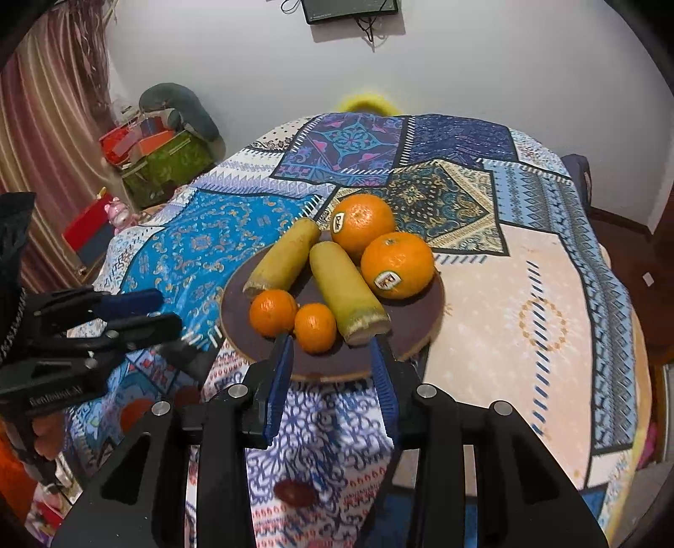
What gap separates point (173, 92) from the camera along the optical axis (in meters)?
0.971

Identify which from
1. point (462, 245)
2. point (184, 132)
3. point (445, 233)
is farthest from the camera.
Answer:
point (184, 132)

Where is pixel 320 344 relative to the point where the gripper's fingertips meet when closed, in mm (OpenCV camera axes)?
(-7, 6, 40)

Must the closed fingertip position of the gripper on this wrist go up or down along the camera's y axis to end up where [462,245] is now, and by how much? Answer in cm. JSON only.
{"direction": "up", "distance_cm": 7.3}

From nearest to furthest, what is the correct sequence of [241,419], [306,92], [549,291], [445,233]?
[241,419]
[549,291]
[445,233]
[306,92]

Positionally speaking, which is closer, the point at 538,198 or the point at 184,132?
the point at 538,198

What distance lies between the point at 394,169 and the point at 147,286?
0.400 meters

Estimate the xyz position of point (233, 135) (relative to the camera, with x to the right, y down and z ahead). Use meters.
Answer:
(-0.566, -0.849, 1.299)

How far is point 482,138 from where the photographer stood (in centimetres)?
34.9

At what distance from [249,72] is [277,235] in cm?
126.1

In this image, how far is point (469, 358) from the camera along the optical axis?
170 millimetres

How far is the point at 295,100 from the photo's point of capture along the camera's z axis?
3.534 feet

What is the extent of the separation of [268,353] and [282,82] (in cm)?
132.9

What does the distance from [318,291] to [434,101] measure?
115.5 centimetres

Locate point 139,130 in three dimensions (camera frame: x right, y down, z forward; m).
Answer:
(-1.078, -0.841, 1.000)

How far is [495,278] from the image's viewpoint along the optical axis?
0.208 meters

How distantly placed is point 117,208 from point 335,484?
1.016m

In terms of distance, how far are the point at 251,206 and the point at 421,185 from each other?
251mm

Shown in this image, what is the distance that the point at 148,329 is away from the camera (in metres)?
0.123

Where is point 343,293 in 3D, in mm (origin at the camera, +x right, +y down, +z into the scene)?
(10, 10, 186)

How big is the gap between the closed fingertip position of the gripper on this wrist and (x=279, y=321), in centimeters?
6.4

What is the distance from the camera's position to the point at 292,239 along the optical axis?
0.799 ft

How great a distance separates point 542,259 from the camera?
8.18 inches

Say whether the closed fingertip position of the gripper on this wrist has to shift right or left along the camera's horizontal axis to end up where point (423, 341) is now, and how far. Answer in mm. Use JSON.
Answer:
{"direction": "right", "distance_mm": 62}

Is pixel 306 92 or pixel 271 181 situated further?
pixel 306 92

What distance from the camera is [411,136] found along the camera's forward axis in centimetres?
42.4

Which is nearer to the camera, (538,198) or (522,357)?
(522,357)
